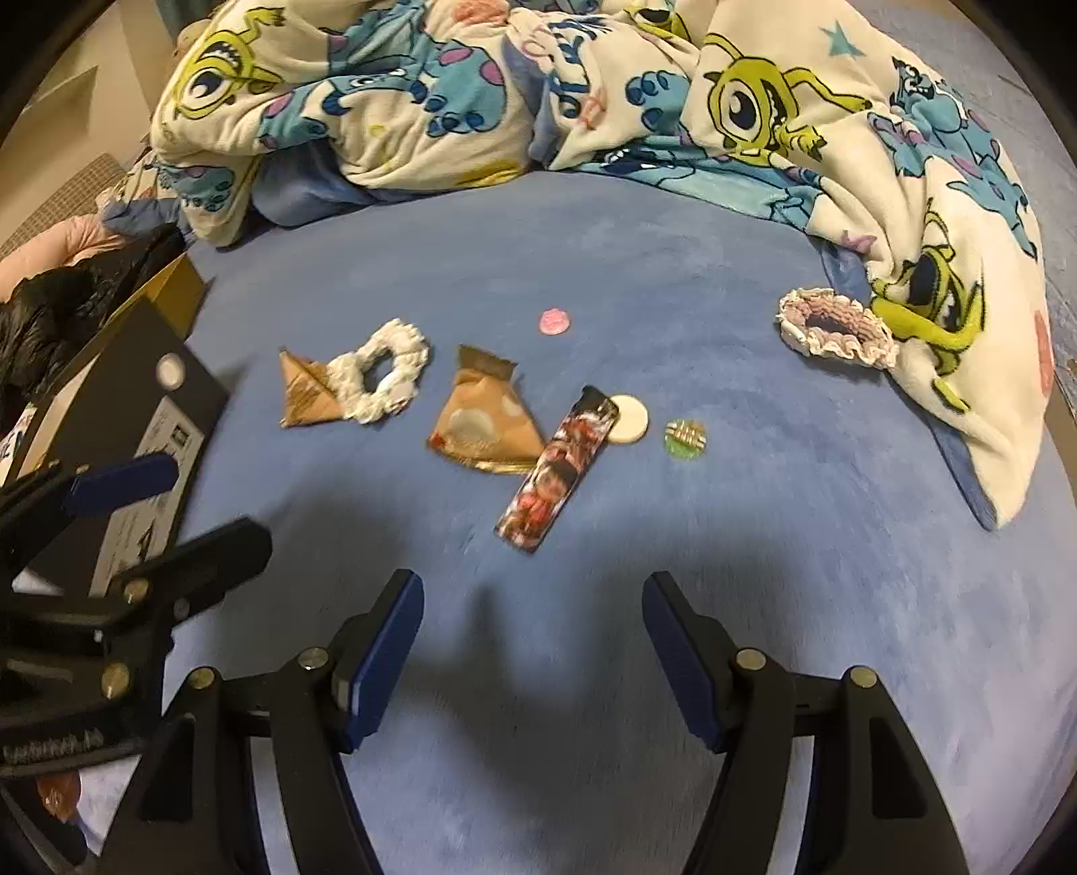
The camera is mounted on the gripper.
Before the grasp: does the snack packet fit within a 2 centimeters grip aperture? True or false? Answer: False.
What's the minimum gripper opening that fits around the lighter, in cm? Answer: Roughly 2.0 centimeters.
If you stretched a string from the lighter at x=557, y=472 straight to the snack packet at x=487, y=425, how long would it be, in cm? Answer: Roughly 3.5 centimeters.
